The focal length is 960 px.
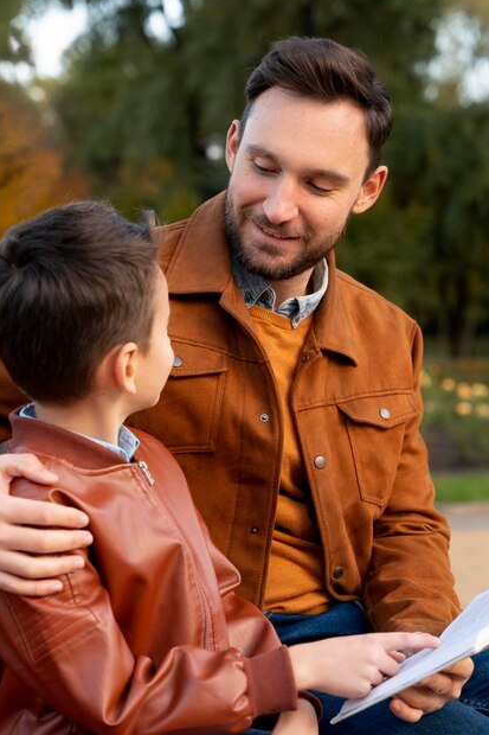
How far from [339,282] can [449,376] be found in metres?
12.2

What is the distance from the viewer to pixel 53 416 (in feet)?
5.61

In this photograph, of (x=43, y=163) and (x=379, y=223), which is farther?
(x=379, y=223)

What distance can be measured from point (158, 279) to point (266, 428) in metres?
0.63

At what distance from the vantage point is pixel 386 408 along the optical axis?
97.5 inches

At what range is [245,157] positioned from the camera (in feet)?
7.79

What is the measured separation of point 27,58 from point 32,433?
591 cm

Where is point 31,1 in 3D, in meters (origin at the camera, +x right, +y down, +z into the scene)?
(-3.15, -5.41, 14.21)

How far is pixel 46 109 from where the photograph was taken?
23.2m

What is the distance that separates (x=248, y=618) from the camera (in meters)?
1.88

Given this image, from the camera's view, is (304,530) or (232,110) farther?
(232,110)

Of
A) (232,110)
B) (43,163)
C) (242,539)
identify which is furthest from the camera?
(232,110)

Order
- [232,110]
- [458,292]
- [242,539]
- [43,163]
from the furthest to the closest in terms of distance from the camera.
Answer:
[458,292] > [232,110] > [43,163] > [242,539]

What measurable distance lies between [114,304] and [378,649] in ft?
2.65

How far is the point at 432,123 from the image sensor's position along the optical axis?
15.9m

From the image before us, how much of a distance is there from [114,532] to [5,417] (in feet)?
2.30

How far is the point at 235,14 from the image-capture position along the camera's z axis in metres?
14.6

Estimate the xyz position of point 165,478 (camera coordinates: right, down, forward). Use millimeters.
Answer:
(-152, 212, 1841)

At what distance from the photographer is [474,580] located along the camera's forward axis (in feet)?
16.0

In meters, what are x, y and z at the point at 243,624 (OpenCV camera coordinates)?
(0.00, 0.50, 1.87)

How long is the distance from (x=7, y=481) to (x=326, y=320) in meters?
1.08

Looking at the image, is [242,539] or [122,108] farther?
[122,108]

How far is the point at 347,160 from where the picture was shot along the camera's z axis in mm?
2416
